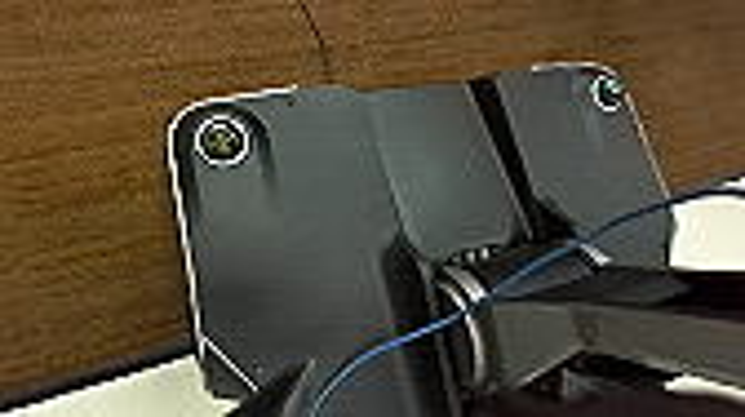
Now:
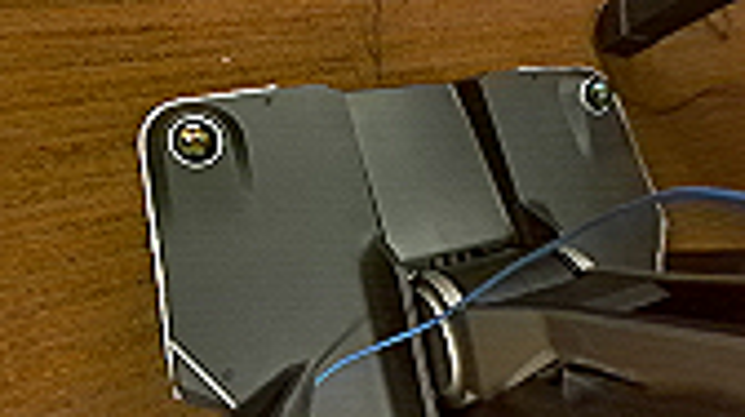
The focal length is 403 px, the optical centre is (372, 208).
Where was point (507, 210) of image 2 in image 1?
[521, 204]
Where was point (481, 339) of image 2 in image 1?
[506, 332]
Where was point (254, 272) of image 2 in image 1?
[280, 269]
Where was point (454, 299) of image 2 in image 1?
[477, 294]
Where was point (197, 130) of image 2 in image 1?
[224, 130]
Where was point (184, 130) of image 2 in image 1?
[211, 130]
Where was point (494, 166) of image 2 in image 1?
[509, 164]
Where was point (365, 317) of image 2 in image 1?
[388, 312]
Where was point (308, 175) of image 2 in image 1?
[330, 173]
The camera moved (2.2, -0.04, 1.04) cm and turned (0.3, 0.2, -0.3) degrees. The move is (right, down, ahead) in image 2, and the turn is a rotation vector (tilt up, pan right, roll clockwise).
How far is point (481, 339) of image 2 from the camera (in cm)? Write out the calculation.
Same point in image 1: (506, 332)
Lens distortion: small
Without the rotation = (506, 332) rotated by (-0.3, -0.2, 0.3) degrees = (504, 335)
Shift in x = 504 − 481 = 23 px
Pixels from centre = 504 − 372 = 132 px
Depth = (focal length × move right − pixels from centre × move ahead) ÷ shift = (403 × 2.2 − 132 × 1.04) ÷ 23 = (886.6 − 137.28) ÷ 23 = 749.32 ÷ 23 = 32.6 cm
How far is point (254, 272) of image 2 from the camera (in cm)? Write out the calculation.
Same point in image 1: (280, 269)
Lens distortion: small
Without the rotation = (280, 269) rotated by (-0.3, -0.2, 0.3) degrees = (278, 271)
Shift in x = 278 − 254 = 24 px
Pixels from centre = 278 − 372 = -94 px
Depth = (focal length × move right − pixels from centre × move ahead) ÷ shift = (403 × 2.2 − (-94) × 1.04) ÷ 24 = (886.6 − (-97.76)) ÷ 24 = 984.36 ÷ 24 = 41.0 cm
